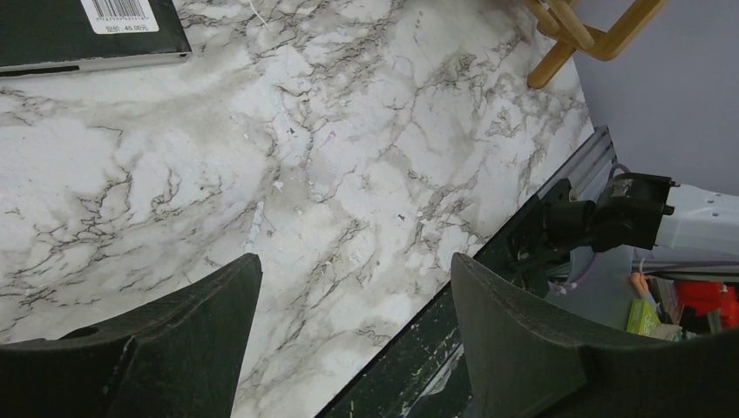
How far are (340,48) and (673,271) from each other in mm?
788

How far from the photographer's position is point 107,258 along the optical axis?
22.2 centimetres

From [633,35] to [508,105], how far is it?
0.531 feet

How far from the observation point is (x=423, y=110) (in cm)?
40.7

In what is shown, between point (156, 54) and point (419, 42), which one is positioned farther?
point (419, 42)

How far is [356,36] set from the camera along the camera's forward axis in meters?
0.356

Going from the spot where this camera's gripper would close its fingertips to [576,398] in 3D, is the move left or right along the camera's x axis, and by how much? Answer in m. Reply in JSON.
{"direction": "right", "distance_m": 0.040}

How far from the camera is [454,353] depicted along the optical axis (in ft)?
1.330

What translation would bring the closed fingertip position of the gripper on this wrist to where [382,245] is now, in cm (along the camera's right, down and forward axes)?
(1.6, 1.1, 20.8)

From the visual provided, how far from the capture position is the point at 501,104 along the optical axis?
1.656 ft

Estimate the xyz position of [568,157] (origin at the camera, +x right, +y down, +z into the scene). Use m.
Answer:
(0.324, -0.093, 0.621)

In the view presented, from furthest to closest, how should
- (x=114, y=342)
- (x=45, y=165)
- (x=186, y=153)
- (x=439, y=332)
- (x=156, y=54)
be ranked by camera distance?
(x=439, y=332) → (x=186, y=153) → (x=156, y=54) → (x=45, y=165) → (x=114, y=342)

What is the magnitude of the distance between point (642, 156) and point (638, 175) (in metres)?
0.313

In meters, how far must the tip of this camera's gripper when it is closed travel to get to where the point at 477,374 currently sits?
0.061

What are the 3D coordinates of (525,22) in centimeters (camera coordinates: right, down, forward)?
(23.1, -28.9, 56.6)

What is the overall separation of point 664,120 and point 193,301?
80.5 centimetres

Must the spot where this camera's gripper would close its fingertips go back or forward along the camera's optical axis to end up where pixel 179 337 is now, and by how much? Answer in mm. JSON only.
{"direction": "back", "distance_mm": 66}

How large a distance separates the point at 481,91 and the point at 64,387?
1.626 ft

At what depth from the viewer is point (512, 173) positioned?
1.669 feet

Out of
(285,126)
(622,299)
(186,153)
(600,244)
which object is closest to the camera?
(186,153)

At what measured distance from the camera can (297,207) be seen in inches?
11.99

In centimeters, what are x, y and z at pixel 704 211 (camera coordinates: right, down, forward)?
(35.6, -0.2, 40.0)

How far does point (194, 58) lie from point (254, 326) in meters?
0.196

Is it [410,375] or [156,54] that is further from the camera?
[410,375]

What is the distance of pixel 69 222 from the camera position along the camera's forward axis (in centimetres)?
21.2

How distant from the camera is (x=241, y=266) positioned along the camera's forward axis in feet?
0.412

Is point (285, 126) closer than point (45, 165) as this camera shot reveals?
No
